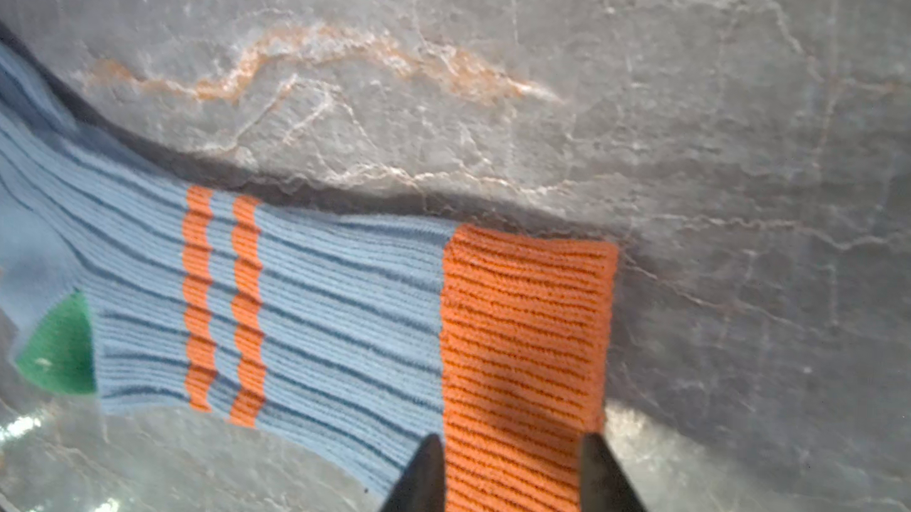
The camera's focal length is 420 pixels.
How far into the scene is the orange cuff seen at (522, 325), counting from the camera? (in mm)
104 millimetres.
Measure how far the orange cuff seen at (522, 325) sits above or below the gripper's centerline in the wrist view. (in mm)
20 millimetres up.
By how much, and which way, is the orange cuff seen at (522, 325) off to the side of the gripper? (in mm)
3 millimetres to the right.
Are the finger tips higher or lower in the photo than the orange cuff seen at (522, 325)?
Lower.
